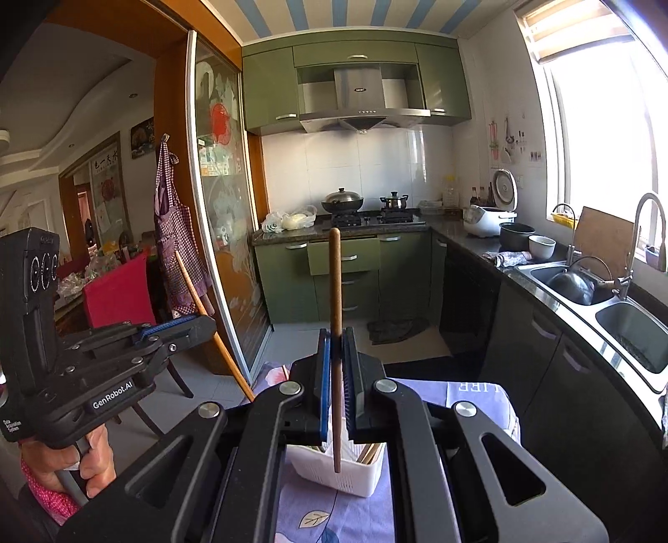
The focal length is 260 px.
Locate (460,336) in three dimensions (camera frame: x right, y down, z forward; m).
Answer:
(0.759, 0.357, 1.357)

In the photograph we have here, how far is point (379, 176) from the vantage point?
2.13 metres

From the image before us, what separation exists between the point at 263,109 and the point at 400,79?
1254 millimetres

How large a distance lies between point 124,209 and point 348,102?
2.71 meters

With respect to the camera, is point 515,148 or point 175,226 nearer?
point 175,226

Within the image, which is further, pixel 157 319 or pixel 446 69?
pixel 157 319

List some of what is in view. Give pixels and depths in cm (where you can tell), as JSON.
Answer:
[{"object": "purple floral cloth", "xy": [313, 518]}, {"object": "red chair", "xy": [119, 292], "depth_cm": 88.0}]

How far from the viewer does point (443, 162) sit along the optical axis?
2.06 metres

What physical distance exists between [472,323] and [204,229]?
4.741ft

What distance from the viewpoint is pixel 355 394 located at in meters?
0.08

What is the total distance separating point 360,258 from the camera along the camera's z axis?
5.605 ft

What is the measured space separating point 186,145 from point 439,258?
1.66 m

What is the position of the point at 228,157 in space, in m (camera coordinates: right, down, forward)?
(-0.674, -0.775, 1.459)

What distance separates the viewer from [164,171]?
105.9cm

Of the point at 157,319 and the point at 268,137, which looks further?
the point at 157,319

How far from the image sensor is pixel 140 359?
104mm

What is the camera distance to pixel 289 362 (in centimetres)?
173.2

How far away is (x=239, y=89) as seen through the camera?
4.930 ft
